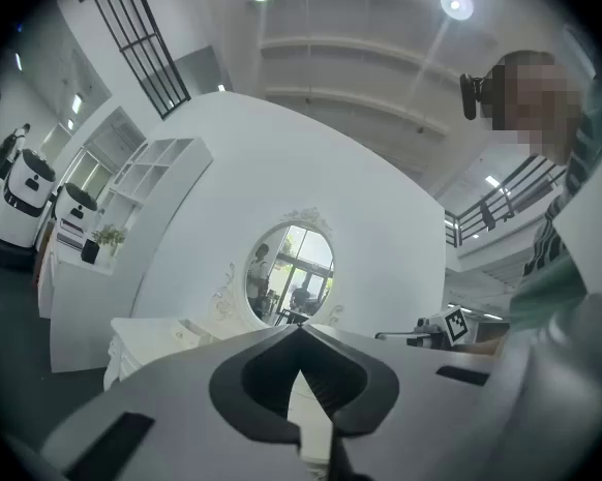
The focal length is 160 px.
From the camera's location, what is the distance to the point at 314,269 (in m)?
0.793

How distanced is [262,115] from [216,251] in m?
1.527

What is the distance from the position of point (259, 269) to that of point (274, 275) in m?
0.092

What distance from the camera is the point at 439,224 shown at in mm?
845

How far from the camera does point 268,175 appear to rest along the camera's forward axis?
1032 mm

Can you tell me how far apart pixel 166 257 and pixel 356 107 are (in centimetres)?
534.4

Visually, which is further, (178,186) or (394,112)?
(394,112)

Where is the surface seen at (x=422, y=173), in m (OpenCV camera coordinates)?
(3.467, -1.969, 3.615)

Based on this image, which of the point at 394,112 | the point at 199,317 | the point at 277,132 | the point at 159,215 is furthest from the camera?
the point at 394,112

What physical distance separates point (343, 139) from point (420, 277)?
119.0 centimetres

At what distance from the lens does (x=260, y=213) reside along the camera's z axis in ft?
2.988

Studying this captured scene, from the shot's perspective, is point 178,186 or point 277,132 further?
point 277,132

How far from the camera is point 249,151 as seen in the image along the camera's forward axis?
1.161m

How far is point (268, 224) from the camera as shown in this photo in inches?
33.51

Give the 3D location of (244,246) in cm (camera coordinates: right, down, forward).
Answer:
(-31.1, 3.3, 83.5)

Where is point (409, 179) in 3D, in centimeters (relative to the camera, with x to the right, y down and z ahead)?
(80.6, -46.6, 99.1)

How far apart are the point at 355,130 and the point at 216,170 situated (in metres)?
4.371

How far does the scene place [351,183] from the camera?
97.0cm

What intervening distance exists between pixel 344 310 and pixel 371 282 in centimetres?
19.6

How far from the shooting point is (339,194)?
936 mm

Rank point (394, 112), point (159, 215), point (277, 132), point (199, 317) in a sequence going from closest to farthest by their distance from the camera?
point (199, 317), point (159, 215), point (277, 132), point (394, 112)

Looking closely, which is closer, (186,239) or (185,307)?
(185,307)

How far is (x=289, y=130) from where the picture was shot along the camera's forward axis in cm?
124.4
